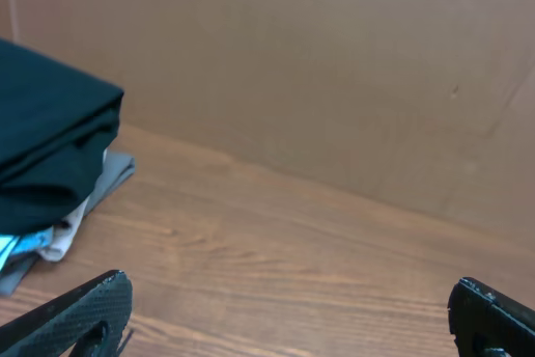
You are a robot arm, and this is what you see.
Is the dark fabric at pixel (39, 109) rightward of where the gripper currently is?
no

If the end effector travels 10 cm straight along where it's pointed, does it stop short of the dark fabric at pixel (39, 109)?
yes

